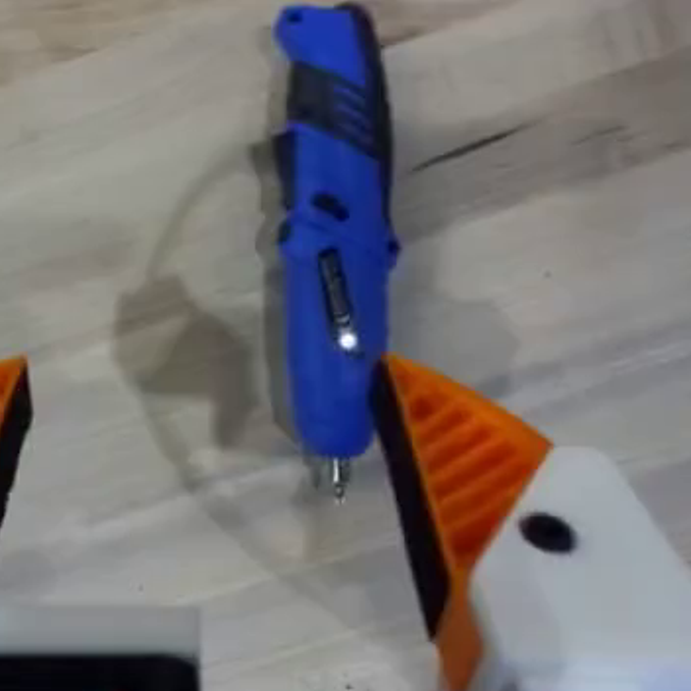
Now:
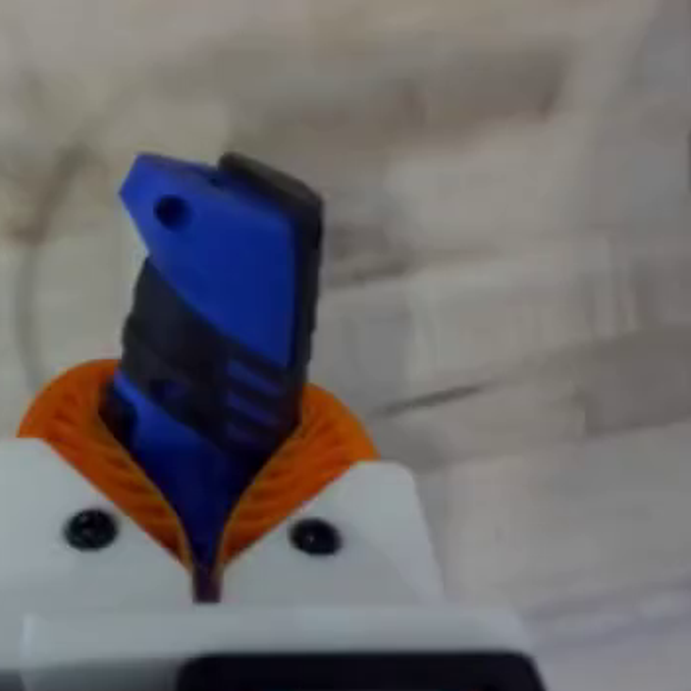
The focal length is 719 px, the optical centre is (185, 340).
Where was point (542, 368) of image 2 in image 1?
[571, 106]
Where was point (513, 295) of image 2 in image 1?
[529, 38]
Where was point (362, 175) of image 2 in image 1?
out of view
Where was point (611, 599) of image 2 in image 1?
[683, 335]
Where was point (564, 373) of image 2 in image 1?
[593, 109]
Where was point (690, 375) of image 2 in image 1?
out of view
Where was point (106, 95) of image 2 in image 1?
out of view
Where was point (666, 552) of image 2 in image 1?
out of view
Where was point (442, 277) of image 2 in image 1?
[457, 31]
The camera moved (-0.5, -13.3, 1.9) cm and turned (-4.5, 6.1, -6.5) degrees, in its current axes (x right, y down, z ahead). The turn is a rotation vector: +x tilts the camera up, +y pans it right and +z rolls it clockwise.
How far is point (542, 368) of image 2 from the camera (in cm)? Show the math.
Same point in image 1: (571, 106)
Lens distortion: small
With the camera's turn undone = (571, 106) rotated by (4.5, -6.1, 6.5) degrees = (512, 96)
Parallax in y = 96 - 368 = -272 px
Pixels from centre = 96 - 340 = -244 px
Depth = (focal length · move down - pixels from centre · move ahead) / parallax = (719 · (-13.3) - (-244) · 1.9) / (-272) = (-9562.7 - (-463.6)) / (-272) = -9099.1 / (-272) = 33.5 cm
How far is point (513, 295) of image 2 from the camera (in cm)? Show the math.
Same point in image 1: (529, 38)
Lens distortion: small
With the camera's turn undone = (529, 38) rotated by (4.5, -6.1, 6.5) degrees = (483, 22)
Parallax in y = 22 - 295 = -273 px
Pixels from centre = 22 - 340 = -318 px
Depth = (focal length · move down - pixels from centre · move ahead) / parallax = (719 · (-13.3) - (-318) · 1.9) / (-273) = (-9562.7 - (-604.2)) / (-273) = -8958.5 / (-273) = 32.8 cm
